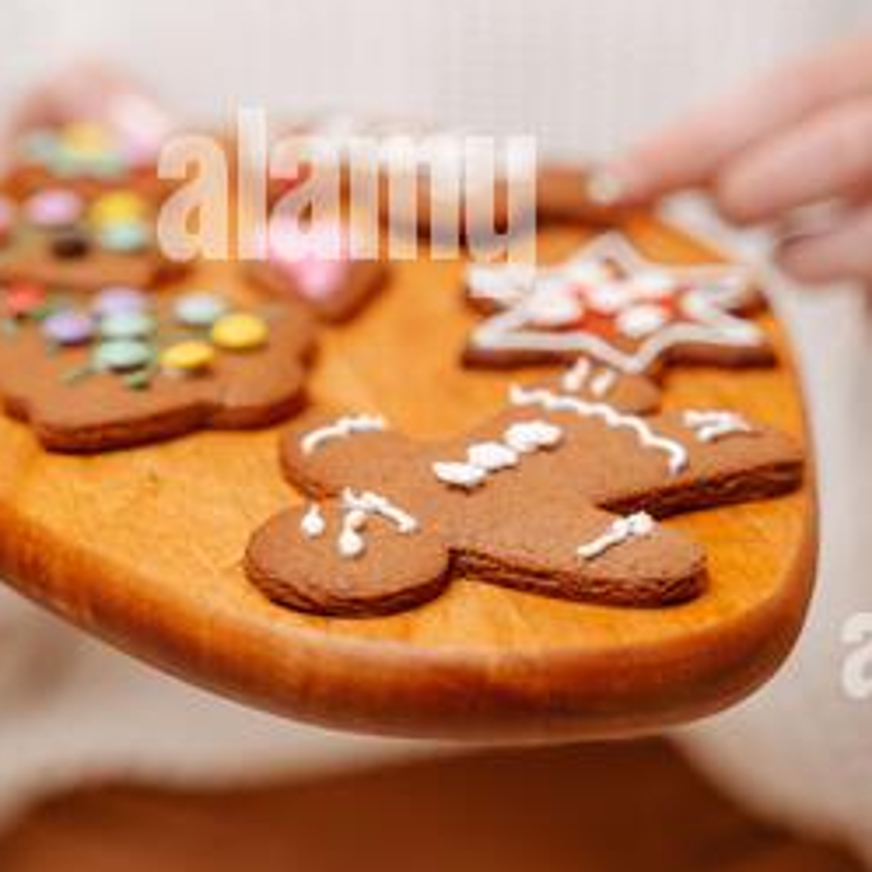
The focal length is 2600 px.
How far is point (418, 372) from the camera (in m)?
0.56
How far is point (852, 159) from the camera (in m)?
0.59
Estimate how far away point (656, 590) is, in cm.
47.1
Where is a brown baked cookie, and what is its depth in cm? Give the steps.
Location: (513, 506)
Edges: (253, 541), (800, 471)
Size in pixels = sqrt((800 - 253)^2 + (541 - 471)^2) = 551 px
Actual size: about 10.5 cm
Depth = focal length * actual size / size in pixels = 2600 * 10.5 / 551 = 49.5 cm
